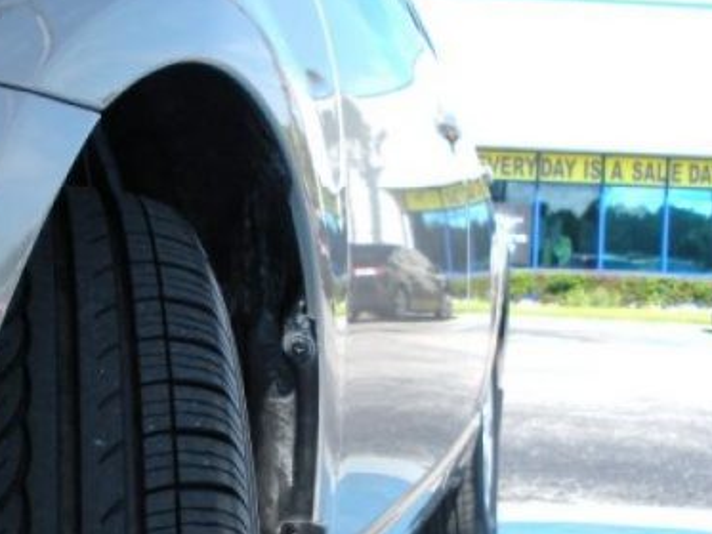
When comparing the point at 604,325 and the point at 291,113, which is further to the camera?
the point at 604,325

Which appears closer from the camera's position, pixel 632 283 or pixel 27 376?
pixel 27 376

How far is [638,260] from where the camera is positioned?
32.1 meters

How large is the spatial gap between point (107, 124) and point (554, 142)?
96.0 feet

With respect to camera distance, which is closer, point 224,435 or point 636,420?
point 224,435

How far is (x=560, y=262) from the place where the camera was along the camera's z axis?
31.8 meters

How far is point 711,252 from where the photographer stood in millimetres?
32262

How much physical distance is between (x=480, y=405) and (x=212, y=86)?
8.82ft

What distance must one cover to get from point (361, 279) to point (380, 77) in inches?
20.2

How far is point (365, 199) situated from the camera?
2.31 meters

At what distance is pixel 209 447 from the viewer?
1457mm

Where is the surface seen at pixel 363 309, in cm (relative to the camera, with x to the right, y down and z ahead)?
(1, 7, 227)

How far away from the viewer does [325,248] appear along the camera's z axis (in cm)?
198

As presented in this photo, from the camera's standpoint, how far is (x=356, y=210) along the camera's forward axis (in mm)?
2222

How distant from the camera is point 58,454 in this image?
1.33 metres

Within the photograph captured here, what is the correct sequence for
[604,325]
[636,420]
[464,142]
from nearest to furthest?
[464,142] < [636,420] < [604,325]

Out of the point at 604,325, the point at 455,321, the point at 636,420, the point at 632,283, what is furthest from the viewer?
the point at 632,283

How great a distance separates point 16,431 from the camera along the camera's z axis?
1.31 m

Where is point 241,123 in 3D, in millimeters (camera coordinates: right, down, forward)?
(-136, -170, 1771)

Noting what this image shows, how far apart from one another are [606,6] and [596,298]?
6020 millimetres

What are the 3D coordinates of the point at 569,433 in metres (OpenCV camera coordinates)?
(1.21, 0.95, 8.34)

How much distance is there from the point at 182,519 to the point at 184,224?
0.40 metres

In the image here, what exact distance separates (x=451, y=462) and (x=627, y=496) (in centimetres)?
274
